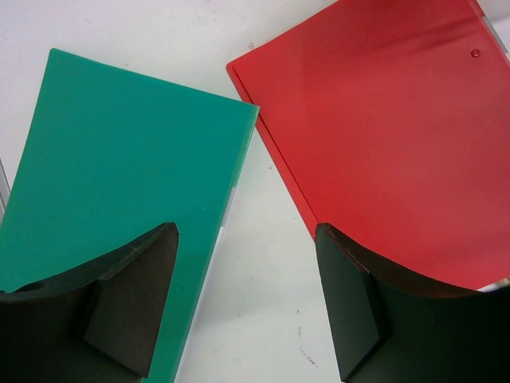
Q: Please say distance from gripper finger tip until the green folder @ (x=130, y=152). Reply in plain English.
A: Estimated at 22.4 centimetres.
Q: How far do the arm's fingertips sit from the red folder @ (x=381, y=96)? Reply in plain English.
A: The red folder @ (x=381, y=96) is 23.9 centimetres away.
